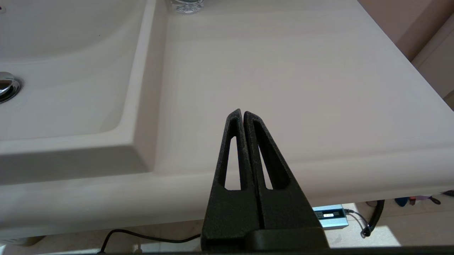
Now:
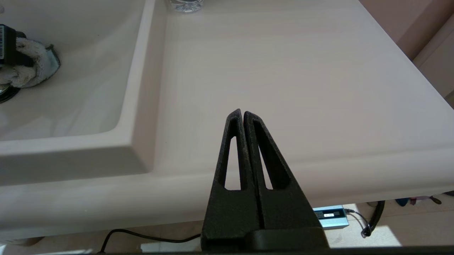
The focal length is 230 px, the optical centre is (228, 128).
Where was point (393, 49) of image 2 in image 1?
[393, 50]
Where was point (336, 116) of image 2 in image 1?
[335, 116]
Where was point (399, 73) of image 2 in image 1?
[398, 74]
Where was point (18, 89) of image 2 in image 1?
[19, 89]
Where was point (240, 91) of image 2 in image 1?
[240, 91]
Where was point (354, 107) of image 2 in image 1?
[353, 107]
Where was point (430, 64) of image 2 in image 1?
[429, 65]
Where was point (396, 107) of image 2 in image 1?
[395, 107]
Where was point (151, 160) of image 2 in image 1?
[152, 160]
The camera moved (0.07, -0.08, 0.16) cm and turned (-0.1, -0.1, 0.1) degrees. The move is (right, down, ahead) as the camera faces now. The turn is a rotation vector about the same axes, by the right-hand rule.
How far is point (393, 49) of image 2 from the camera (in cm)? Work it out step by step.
Same point in image 1: (393, 50)
Lens distortion: small
Without the rotation = (393, 50) rotated by (0.1, 0.1, -0.1) degrees = (394, 49)
Parallax in x = 394 - 393 = 1 px, too small to triangulate
Depth by eye: about 36.9 cm
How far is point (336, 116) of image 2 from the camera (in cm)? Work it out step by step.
Same point in image 1: (335, 116)
Lens distortion: small
Without the rotation = (335, 116) rotated by (0.1, 0.1, -0.1) degrees = (335, 115)
Parallax in x = 335 - 336 = -1 px, too small to triangulate
Depth by eye: about 29.1 cm
